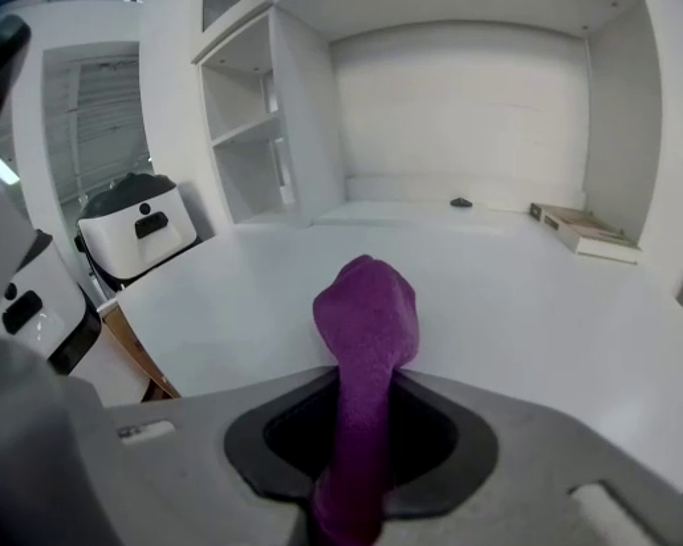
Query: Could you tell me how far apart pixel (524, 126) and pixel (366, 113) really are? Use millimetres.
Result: 411 mm or so.
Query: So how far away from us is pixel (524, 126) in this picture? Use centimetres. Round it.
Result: Somewhere near 29 cm.
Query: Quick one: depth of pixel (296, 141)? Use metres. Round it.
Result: It's about 0.36 m away.
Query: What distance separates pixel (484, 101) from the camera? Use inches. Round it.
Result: 12 in from the camera.
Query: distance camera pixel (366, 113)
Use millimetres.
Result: Depth: 457 mm.
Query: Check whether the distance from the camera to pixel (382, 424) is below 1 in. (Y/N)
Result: N
